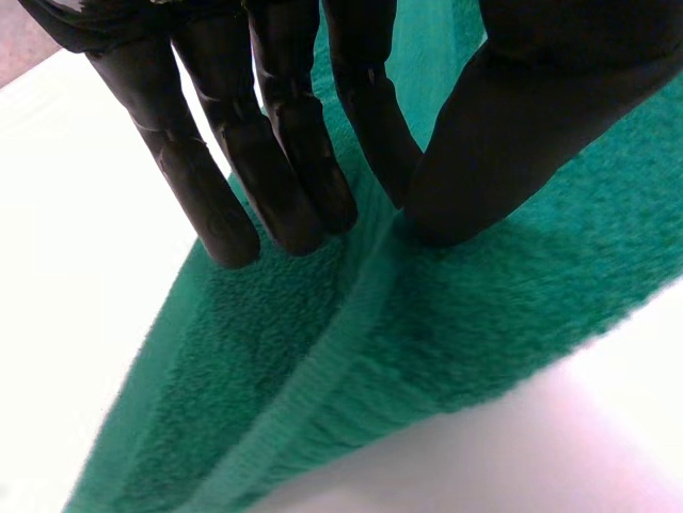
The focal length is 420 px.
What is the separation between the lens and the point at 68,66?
0.473 meters

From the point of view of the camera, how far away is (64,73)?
1.509 ft

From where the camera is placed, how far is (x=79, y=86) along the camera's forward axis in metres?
0.397

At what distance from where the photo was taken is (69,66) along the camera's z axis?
18.52 inches
